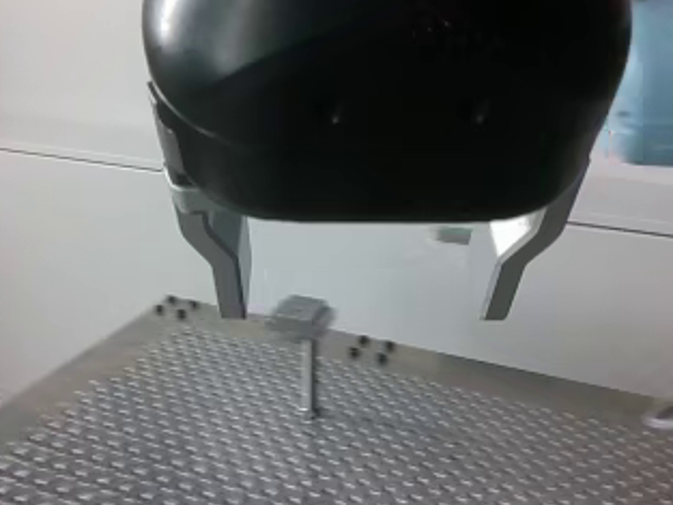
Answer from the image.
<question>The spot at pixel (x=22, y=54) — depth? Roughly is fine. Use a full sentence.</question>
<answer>In this image, the depth of the spot at pixel (x=22, y=54) is roughly 167 centimeters.</answer>
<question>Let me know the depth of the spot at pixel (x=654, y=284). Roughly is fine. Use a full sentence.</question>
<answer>Seen from the camera, the spot at pixel (x=654, y=284) lies at a depth of 102 centimeters.</answer>
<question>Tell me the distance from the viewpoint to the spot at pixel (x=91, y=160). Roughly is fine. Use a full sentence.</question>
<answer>As far as I can tell, the spot at pixel (x=91, y=160) is 136 centimeters from the camera.</answer>
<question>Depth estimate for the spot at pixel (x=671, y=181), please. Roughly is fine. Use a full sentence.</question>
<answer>From the lens, the spot at pixel (x=671, y=181) is about 122 centimeters away.</answer>
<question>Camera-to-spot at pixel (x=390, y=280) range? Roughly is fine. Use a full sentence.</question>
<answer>The spot at pixel (x=390, y=280) has a depth from the camera of 119 centimeters.</answer>
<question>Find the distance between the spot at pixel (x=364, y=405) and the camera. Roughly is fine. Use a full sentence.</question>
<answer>Seen from the camera, the spot at pixel (x=364, y=405) lies at a depth of 59 centimeters.</answer>
